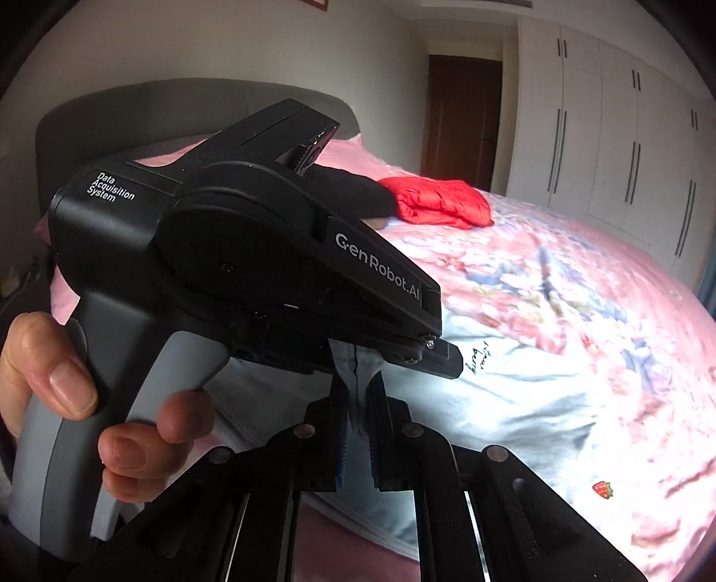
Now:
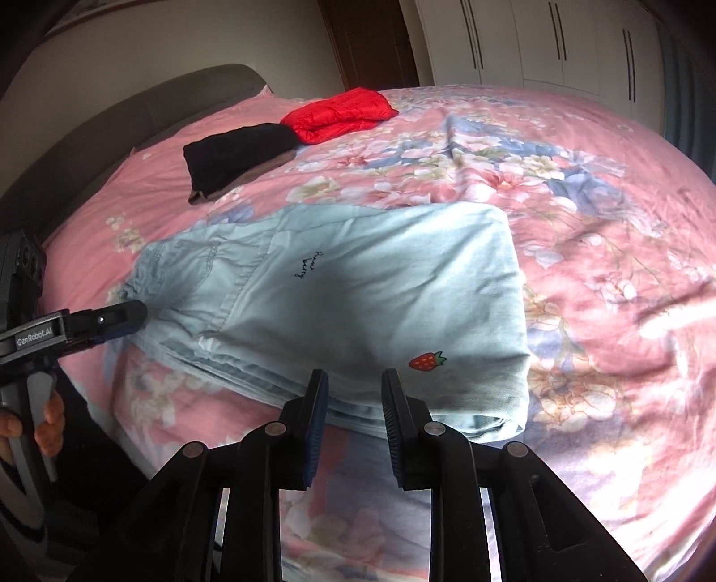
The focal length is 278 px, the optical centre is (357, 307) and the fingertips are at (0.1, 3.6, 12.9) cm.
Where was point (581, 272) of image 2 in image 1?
[640, 455]
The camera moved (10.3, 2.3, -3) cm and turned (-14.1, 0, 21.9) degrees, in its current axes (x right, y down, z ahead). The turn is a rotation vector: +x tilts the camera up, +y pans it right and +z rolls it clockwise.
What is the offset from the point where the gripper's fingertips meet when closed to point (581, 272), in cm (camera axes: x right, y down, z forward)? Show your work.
In image 1: (640, 455)
Lens distortion: too large to triangulate
Depth by eye ≈ 15.8 cm
Right of the camera ≈ 17.0 cm
Down from the camera ≈ -2.7 cm
From the fingertips = (right, down, depth) − fingertips = (17.0, -2.7, 15.8) − (0.1, 3.6, 12.9) = (16.9, -6.3, 2.9) cm
Between the fingers? no
